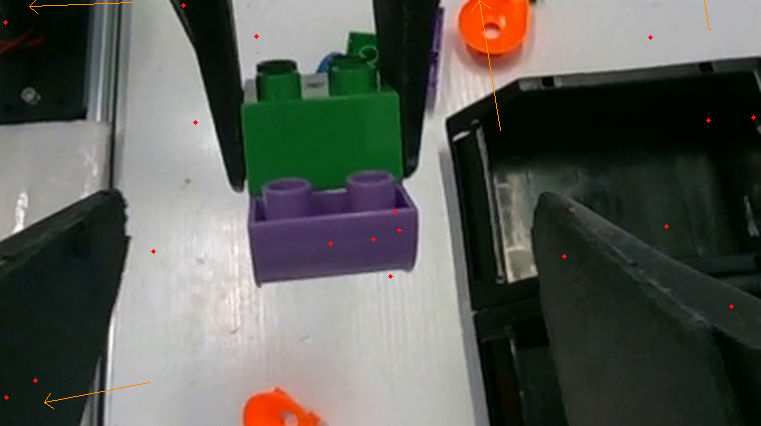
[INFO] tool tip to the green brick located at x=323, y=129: 1.6 centimetres.
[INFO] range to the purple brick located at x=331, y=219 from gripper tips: 1.1 centimetres.
